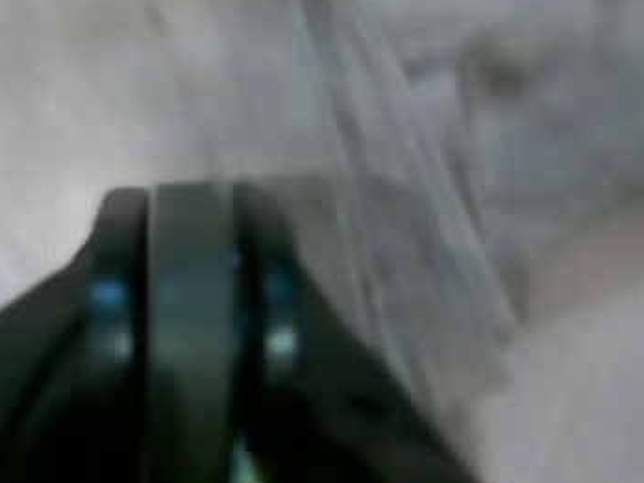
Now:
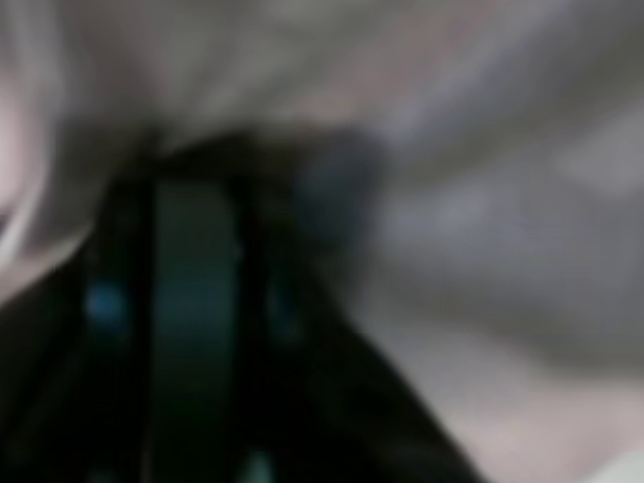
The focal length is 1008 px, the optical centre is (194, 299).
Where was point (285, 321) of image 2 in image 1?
on the gripper
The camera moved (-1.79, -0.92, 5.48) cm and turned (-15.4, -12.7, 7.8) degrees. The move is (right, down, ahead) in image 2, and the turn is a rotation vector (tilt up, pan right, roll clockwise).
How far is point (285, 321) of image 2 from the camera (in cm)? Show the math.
Same point in image 1: it moves with the camera, so can't triangulate
Estimated depth ≈ 9.6 cm
